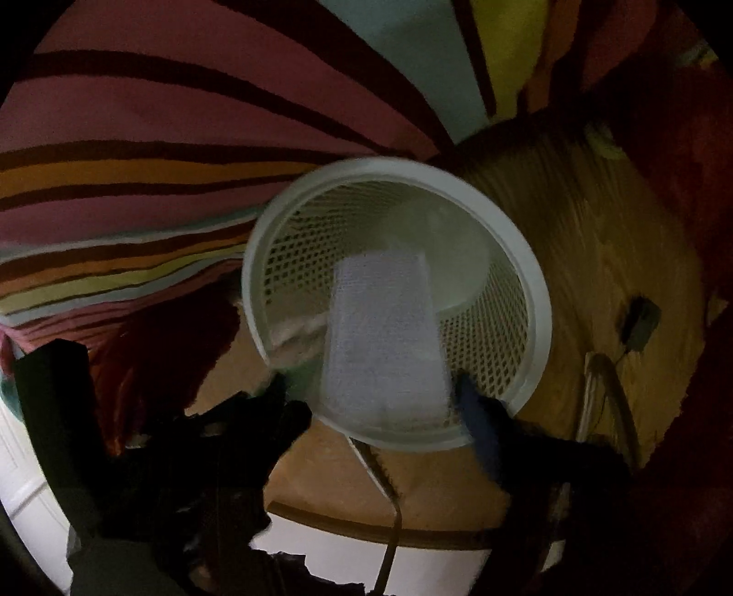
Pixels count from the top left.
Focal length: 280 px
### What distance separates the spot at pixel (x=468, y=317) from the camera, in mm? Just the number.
360

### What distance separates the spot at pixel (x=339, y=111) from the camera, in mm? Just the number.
102

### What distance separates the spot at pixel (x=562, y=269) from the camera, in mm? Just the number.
330

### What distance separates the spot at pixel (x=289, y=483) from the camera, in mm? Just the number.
883

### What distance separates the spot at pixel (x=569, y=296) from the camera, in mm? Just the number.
336

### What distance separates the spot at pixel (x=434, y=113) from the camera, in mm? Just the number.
128

